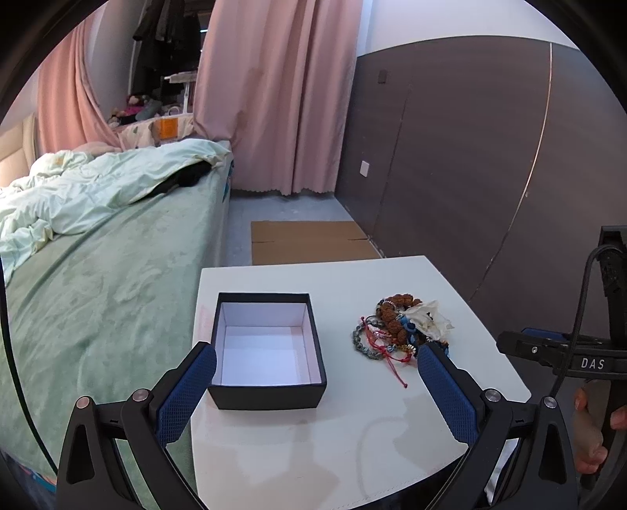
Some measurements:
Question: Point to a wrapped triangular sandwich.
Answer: not found

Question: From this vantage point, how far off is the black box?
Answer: 0.27 metres

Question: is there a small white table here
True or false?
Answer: true

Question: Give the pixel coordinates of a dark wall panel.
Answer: (490,157)

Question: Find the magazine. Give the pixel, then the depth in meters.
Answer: no magazine in view

